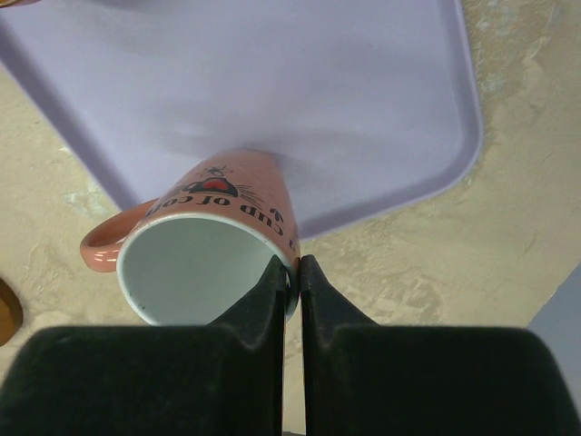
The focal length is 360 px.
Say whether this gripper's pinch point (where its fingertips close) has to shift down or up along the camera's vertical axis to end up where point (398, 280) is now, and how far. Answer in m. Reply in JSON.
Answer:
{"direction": "down", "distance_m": 0.028}

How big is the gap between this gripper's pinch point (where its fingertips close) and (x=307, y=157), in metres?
0.089

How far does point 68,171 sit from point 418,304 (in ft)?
0.888

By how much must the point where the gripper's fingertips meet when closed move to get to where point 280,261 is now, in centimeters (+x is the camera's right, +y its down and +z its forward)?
(-0.5, -0.2, -1.9)

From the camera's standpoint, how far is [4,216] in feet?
0.818

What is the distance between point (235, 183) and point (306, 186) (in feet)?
0.309

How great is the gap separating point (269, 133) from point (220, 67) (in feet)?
0.145

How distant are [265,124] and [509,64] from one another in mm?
137

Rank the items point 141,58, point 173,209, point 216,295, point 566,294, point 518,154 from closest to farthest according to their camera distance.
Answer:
1. point 173,209
2. point 216,295
3. point 141,58
4. point 518,154
5. point 566,294

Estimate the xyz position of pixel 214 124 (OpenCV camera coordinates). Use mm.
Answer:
(-48, -57, 209)

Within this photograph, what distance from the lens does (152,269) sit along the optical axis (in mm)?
146

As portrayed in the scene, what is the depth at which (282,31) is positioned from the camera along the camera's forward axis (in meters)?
0.182

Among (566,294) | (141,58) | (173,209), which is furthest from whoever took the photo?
(566,294)

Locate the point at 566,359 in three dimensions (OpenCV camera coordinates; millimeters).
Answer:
(208, 105, 270)

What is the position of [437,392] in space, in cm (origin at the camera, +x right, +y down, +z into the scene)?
(1.2, 1.5, 3.1)

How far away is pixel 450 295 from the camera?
27.9cm

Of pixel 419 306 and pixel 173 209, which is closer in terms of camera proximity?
pixel 173 209

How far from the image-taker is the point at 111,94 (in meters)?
0.201

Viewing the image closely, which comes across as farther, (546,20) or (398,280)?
(398,280)

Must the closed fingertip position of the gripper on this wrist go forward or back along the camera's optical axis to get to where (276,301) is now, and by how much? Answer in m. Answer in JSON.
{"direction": "back", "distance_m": 0.054}

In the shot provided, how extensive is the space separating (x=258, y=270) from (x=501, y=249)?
0.183 meters

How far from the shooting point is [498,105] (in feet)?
0.661

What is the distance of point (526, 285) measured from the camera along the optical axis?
0.272 metres

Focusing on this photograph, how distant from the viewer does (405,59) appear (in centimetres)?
18.7

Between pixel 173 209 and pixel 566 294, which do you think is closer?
pixel 173 209

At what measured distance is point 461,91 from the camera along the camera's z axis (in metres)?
0.192

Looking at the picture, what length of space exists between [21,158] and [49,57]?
73 millimetres
